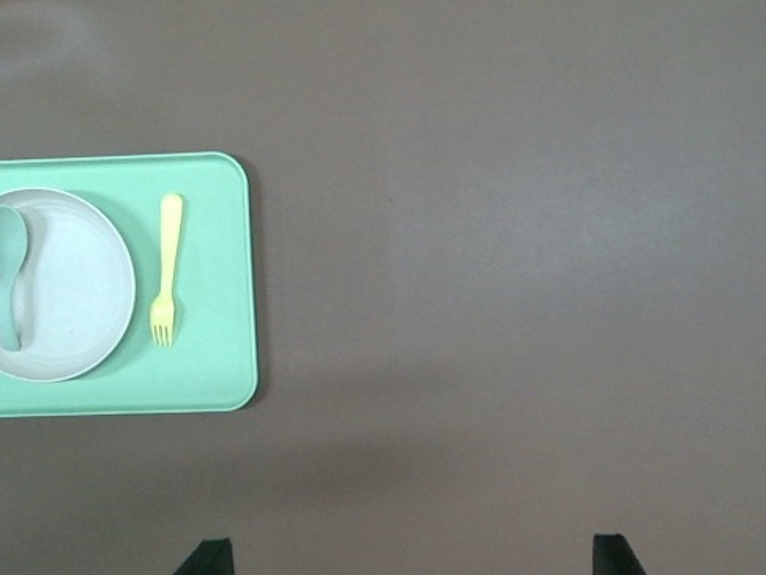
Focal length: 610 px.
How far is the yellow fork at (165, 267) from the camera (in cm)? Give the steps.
Actual size ≈ 15.6 cm
Edge pixels: (160, 345), (170, 194)
Size in pixels = sqrt((170 - 160)^2 + (345 - 194)^2) = 151 px
Distance = focal length * actual size / size in pixels = 610 * 15.6 / 151 = 63.0 cm
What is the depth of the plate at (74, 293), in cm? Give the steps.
Actual size ≈ 19.7 cm
Edge pixels: (40, 189), (40, 382)
Size in pixels = 382 - 189 = 193 px
Distance = focal length * actual size / size in pixels = 610 * 19.7 / 193 = 62.3 cm
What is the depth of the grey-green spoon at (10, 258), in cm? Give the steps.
Actual size ≈ 14.6 cm
Edge pixels: (8, 206), (16, 349)
Size in pixels = sqrt((16 - 8)^2 + (349 - 206)^2) = 143 px
Distance = focal length * actual size / size in pixels = 610 * 14.6 / 143 = 62.3 cm
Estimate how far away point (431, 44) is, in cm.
61.2
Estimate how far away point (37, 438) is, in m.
0.65
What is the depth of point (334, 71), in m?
0.62
